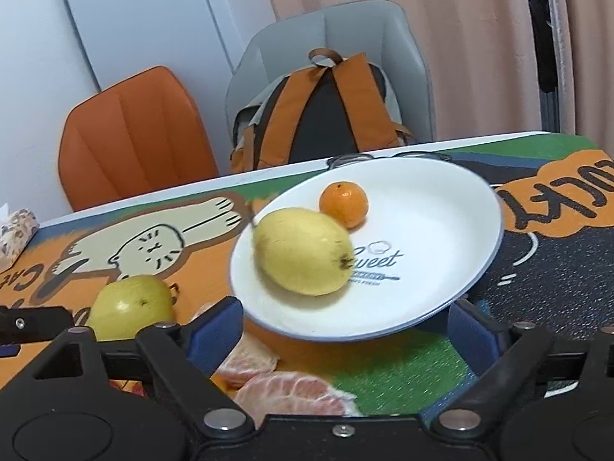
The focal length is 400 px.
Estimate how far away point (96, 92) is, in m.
1.127
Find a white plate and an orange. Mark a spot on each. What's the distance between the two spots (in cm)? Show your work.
White plate: at (428, 237), depth ≈ 31.4 cm
Orange: at (342, 200), depth ≈ 33.4 cm
Offset in the image plane ≈ 7.5 cm
Depth offset = 33.4 - 31.4 = 2.0 cm
Total distance = √(offset in the image plane² + depth offset²) = √(7.5² + 2.0²) = 7.8 cm
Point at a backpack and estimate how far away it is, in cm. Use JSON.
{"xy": [318, 111], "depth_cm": 72.5}
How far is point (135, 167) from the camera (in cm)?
107.0
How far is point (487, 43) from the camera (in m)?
1.343
